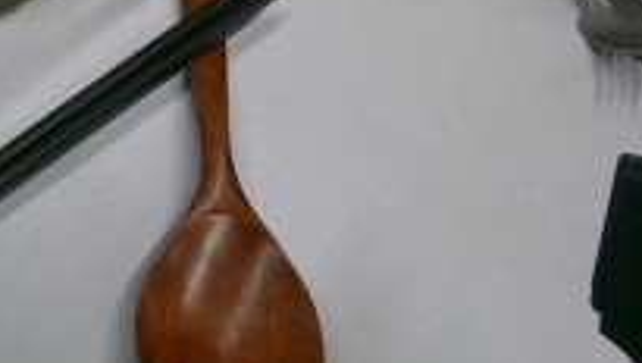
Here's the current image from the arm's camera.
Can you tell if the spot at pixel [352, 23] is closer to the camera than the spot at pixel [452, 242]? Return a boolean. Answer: False
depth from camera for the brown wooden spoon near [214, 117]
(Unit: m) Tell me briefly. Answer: Estimated at 0.199 m.
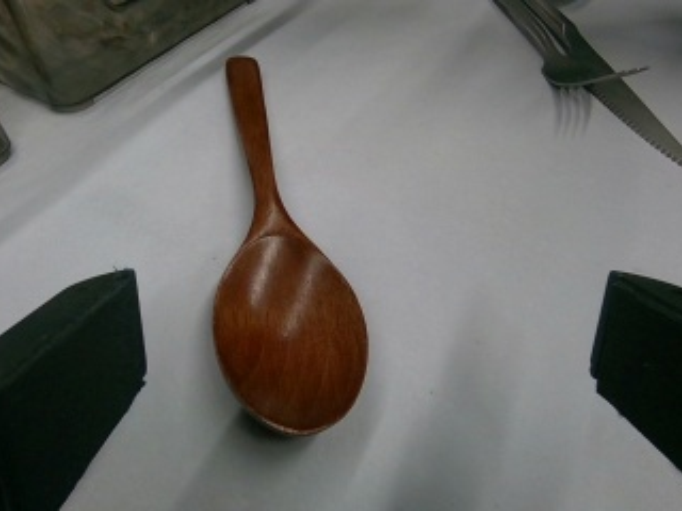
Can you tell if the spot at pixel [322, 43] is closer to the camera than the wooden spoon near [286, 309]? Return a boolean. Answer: False
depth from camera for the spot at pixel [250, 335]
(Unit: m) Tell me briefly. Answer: Estimated at 0.121 m.
